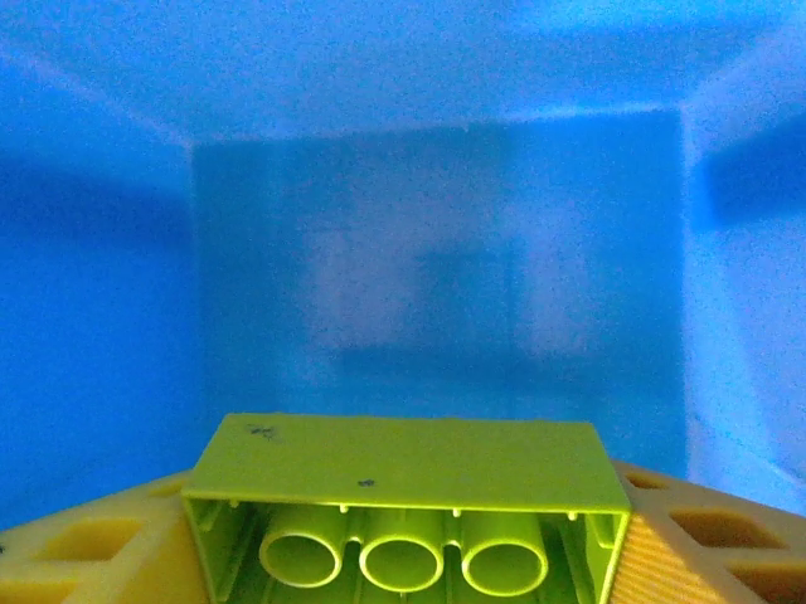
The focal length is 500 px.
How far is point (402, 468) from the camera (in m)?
0.074
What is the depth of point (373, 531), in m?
0.076
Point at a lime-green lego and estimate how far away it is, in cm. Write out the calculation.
Pixel: (315, 508)
Edge pixels: (187, 508), (630, 508)
Span in pixels = 630 - 187 = 443 px
True span ~ 6.4 cm
Depth = focal length * true span / span in pixels = 500 * 6.4 / 443 = 7.2 cm
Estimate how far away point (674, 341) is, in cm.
12.4
